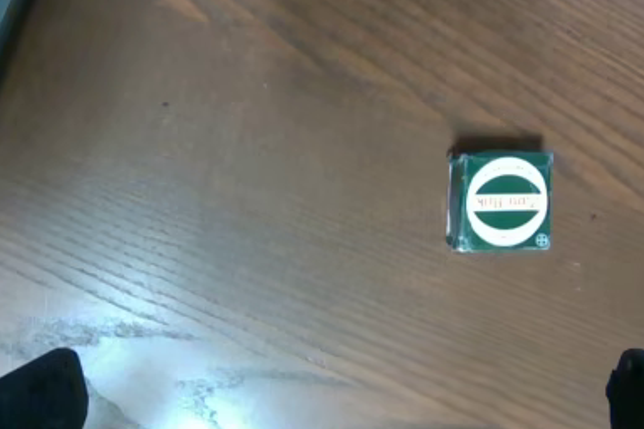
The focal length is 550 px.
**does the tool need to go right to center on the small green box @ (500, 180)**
yes

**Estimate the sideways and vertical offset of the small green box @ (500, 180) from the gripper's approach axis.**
right: 10.0 centimeters, down: 7.3 centimeters

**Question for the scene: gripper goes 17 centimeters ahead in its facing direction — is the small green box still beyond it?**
yes

